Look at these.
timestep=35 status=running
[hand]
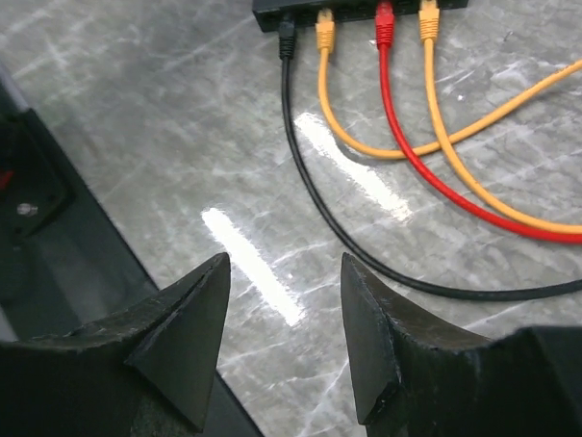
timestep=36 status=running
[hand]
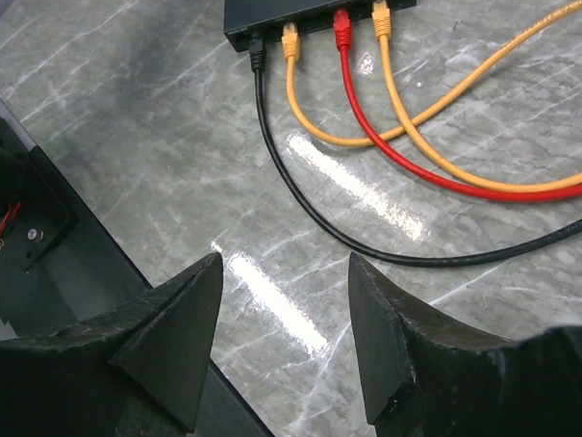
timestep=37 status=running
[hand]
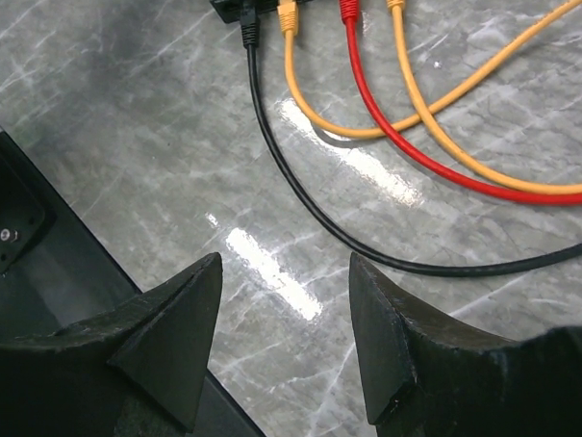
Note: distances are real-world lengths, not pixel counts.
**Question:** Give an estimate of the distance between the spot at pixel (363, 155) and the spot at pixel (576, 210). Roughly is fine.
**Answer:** The segment joining the spot at pixel (363, 155) and the spot at pixel (576, 210) has a length of 12 cm.

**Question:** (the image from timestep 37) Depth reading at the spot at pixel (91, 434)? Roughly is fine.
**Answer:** Looking through the camera, the spot at pixel (91, 434) is about 6 cm away.

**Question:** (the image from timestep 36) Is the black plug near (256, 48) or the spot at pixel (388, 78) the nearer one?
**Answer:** Weighing the black plug near (256, 48) against the spot at pixel (388, 78) for camera distance, the nearer is the spot at pixel (388, 78).

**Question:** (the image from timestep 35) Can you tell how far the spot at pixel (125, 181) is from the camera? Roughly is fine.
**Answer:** The scene depth at the spot at pixel (125, 181) is 32 cm.

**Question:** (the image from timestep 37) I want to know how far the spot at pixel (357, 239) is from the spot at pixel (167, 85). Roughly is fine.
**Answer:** A straight line from the spot at pixel (357, 239) to the spot at pixel (167, 85) would be 20 cm long.

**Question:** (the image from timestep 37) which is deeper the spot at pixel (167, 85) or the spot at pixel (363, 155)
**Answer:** Of the spot at pixel (167, 85) and the spot at pixel (363, 155), the more remote from the camera is the spot at pixel (167, 85).

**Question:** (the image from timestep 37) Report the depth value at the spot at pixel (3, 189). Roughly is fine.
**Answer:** The spot at pixel (3, 189) has a depth from the camera of 33 cm.

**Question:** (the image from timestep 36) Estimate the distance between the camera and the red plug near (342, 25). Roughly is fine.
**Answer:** The depth of the red plug near (342, 25) is 29 cm.

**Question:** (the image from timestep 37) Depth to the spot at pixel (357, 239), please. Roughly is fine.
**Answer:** The range from the camera to the spot at pixel (357, 239) is 24 cm.

